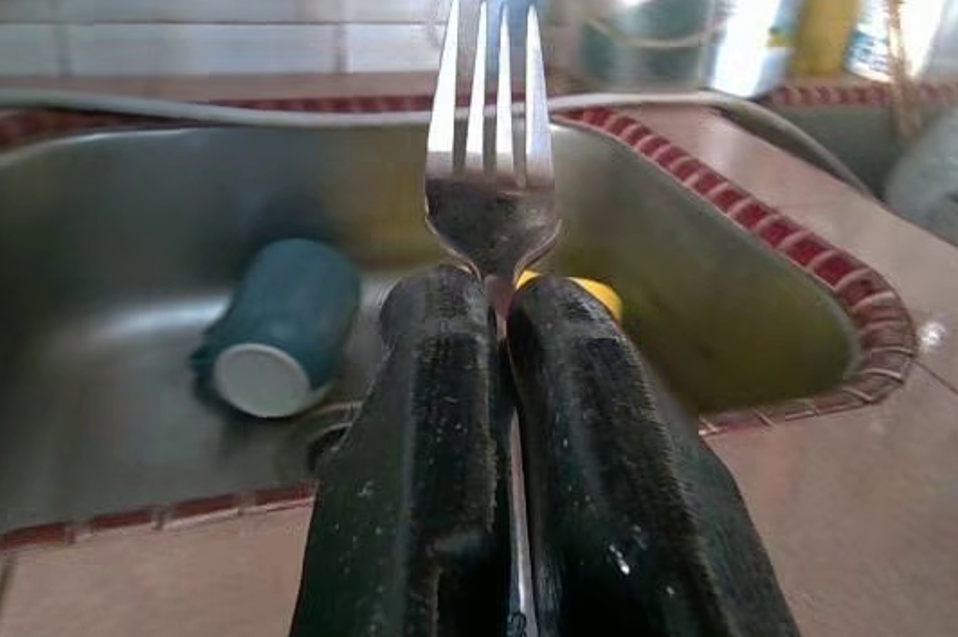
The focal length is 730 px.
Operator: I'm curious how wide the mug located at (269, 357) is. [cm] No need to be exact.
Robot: 7 centimetres.
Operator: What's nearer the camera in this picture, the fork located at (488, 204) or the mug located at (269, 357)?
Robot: The fork.
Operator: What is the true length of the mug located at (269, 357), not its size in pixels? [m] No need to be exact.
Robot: 0.11 metres.
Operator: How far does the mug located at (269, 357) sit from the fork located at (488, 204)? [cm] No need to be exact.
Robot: 29 centimetres.
